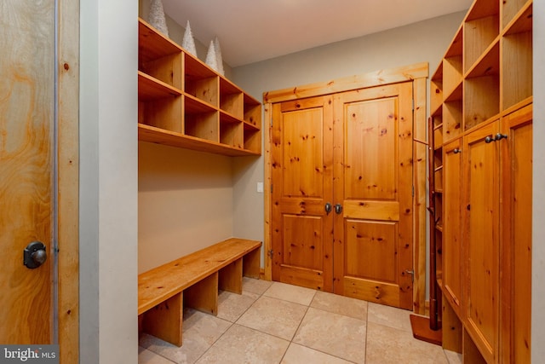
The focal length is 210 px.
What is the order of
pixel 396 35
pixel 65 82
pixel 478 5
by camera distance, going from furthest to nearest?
pixel 396 35 → pixel 478 5 → pixel 65 82

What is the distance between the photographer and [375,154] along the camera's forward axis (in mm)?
2105

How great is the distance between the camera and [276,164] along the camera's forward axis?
2.55m

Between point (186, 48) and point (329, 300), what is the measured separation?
8.88 feet

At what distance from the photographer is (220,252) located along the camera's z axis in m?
2.19

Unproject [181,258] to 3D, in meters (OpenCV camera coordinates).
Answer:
(-0.88, 0.74, 2.00)

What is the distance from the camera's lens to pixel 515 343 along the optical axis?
792 mm

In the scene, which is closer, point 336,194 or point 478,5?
point 478,5

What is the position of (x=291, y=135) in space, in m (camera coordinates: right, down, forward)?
(0.23, -0.55, 2.47)

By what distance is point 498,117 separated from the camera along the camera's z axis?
2.97 feet

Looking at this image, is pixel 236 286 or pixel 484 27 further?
pixel 236 286

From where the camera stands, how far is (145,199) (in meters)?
1.68

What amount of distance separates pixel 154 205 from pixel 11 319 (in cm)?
102

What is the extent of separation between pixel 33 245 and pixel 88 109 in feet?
1.99

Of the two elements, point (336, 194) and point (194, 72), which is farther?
point (336, 194)

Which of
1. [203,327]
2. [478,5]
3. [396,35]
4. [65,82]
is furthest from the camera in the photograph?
[396,35]

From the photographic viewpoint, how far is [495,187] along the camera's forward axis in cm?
92

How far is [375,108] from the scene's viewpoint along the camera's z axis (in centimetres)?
211

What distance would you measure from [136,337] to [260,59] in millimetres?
2859

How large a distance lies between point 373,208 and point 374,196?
0.12 metres

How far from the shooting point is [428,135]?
5.69ft

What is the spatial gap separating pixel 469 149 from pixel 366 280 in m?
1.55

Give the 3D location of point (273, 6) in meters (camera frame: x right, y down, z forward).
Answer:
(0.01, -1.54, 1.81)
